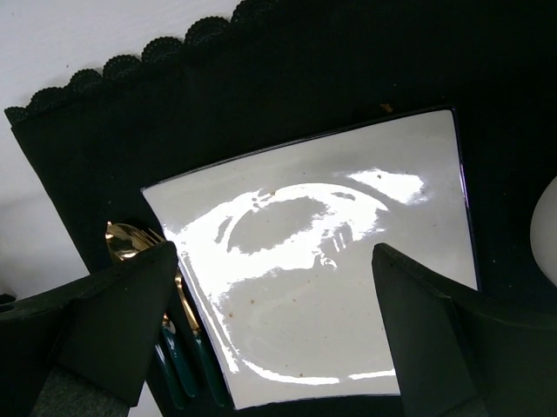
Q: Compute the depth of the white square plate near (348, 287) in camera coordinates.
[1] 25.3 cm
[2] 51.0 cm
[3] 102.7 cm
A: 1
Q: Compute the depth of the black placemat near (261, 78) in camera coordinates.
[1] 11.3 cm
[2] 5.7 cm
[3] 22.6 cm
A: 3
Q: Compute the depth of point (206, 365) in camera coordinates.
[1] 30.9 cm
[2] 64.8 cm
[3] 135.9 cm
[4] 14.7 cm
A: 1
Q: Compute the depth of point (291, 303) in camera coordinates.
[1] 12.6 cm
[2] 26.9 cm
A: 2
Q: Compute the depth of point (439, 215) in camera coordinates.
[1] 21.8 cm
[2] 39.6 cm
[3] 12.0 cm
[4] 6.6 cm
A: 1
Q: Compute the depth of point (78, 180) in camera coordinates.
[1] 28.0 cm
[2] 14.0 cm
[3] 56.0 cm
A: 1
